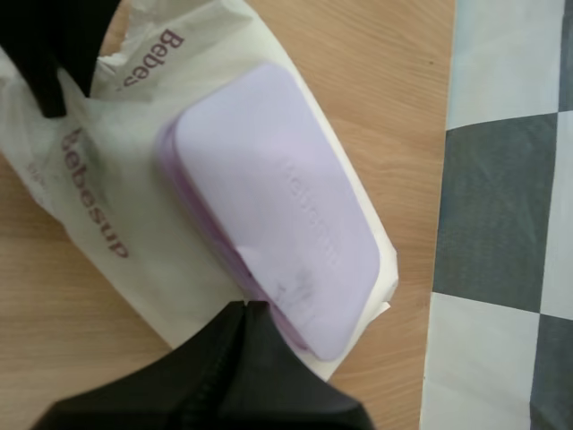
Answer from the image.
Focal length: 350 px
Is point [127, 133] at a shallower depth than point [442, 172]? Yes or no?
Yes.
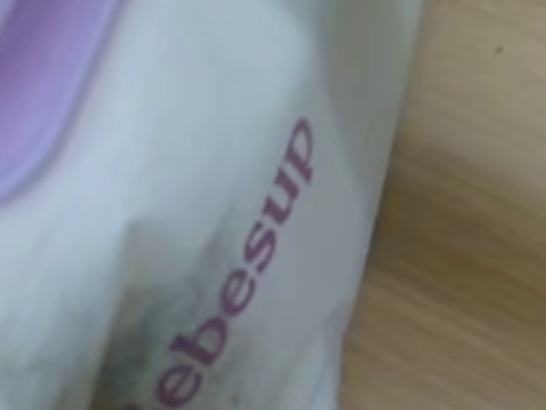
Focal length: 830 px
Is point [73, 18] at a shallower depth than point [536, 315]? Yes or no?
Yes.
